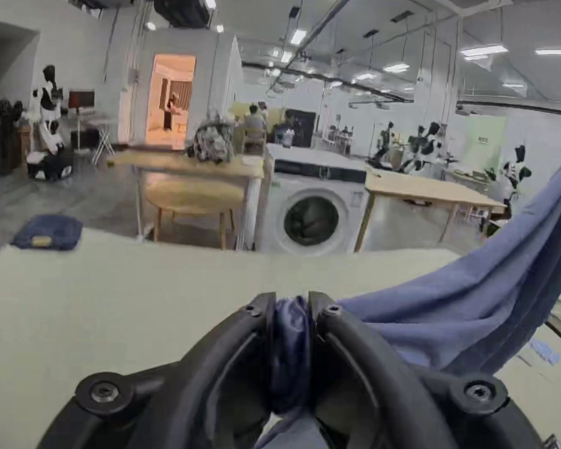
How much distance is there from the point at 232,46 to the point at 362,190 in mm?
5857

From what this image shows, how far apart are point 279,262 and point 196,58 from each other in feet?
20.29

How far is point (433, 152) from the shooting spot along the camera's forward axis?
3.71m

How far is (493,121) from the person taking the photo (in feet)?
11.11

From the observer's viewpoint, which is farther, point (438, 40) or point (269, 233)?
point (438, 40)

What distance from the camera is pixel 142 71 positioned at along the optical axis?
4.72 m

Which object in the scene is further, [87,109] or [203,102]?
[203,102]

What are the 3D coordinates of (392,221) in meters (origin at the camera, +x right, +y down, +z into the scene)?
(1.618, -0.007, 3.321)

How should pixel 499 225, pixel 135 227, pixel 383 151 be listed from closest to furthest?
1. pixel 135 227
2. pixel 499 225
3. pixel 383 151

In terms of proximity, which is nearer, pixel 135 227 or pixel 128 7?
pixel 135 227

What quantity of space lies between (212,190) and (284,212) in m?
0.69

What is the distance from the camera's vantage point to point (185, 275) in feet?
2.43

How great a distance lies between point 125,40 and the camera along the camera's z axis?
378.4 centimetres

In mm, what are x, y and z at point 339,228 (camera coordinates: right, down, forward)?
(389, 34, 1580)

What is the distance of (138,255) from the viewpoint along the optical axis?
763 millimetres

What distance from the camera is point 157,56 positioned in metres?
4.69

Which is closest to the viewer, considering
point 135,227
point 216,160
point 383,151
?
point 216,160

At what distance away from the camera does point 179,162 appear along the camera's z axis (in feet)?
4.47

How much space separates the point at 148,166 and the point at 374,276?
1.30 m

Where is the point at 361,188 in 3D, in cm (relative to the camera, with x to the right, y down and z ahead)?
(50.2, -21.7, 145.0)

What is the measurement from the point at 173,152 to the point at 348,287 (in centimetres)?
141.9

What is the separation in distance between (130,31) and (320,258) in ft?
21.08

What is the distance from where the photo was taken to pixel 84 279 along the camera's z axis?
22.47 inches
